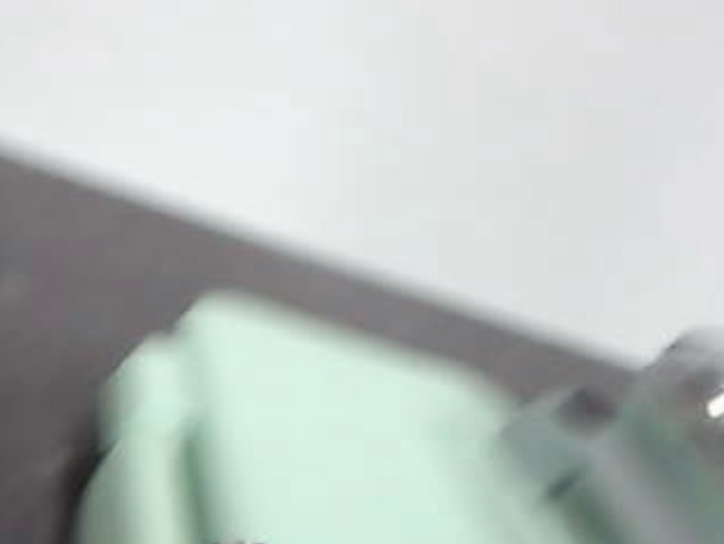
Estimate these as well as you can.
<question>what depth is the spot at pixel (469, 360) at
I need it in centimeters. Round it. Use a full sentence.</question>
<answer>The camera sees the spot at pixel (469, 360) at a depth of 76 cm.</answer>
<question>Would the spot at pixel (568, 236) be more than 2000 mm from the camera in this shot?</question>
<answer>no</answer>
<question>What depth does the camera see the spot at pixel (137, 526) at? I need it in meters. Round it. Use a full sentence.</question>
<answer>Seen from the camera, the spot at pixel (137, 526) lies at a depth of 0.32 m.</answer>
